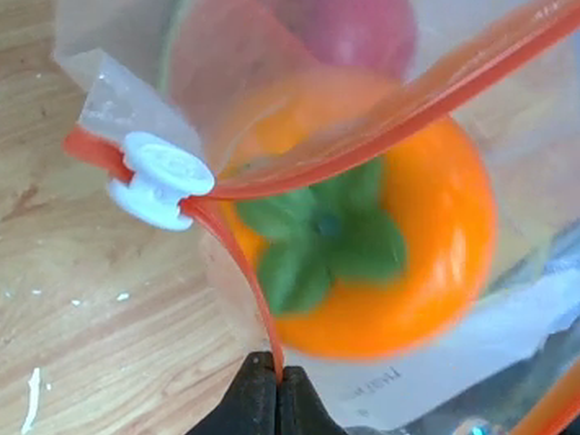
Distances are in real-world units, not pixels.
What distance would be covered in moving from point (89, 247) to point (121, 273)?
0.077ft

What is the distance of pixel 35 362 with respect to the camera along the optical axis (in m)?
0.317

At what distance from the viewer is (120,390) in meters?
0.345

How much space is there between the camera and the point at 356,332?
187 millimetres

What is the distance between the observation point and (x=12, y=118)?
311 mm

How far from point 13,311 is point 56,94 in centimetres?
11.0

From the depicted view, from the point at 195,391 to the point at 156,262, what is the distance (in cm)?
8.3

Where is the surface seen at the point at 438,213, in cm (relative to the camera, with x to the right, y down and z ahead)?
(4.3, -0.1, 18.6)

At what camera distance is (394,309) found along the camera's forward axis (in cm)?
18.5

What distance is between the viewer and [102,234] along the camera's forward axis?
338mm

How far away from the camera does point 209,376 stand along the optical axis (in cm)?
37.9

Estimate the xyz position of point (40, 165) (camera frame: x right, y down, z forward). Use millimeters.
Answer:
(-124, -25, 319)

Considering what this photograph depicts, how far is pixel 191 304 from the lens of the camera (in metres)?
0.371

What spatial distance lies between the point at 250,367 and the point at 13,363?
22.5 centimetres

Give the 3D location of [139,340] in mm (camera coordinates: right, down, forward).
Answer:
(-84, 69, 352)

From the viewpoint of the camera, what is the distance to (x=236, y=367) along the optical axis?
39.0 centimetres
